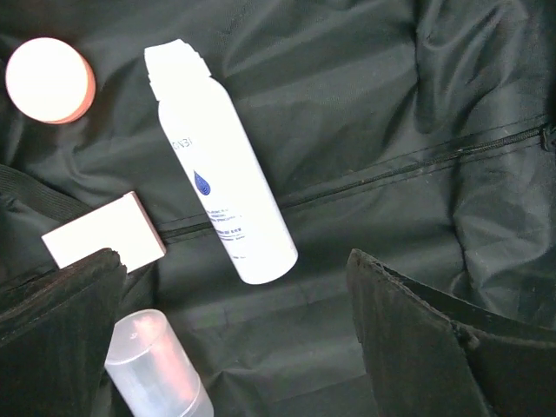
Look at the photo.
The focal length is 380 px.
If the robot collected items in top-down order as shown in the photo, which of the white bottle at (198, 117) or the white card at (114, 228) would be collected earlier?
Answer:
The white bottle.
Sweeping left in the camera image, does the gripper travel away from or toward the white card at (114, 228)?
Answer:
Toward.
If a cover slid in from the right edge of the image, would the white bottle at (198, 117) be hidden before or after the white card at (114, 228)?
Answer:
Before.
